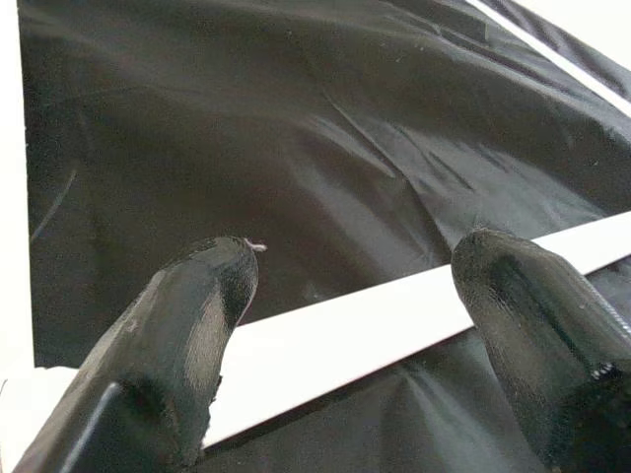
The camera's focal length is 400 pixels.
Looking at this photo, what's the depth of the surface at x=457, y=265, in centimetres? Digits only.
9.9
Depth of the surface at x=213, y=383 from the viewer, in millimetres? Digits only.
75
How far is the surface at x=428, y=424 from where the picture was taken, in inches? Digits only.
8.1
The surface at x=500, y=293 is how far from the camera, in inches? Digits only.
3.1
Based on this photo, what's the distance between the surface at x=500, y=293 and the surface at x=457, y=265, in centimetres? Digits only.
2.0
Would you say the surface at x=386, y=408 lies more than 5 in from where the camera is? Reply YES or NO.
YES
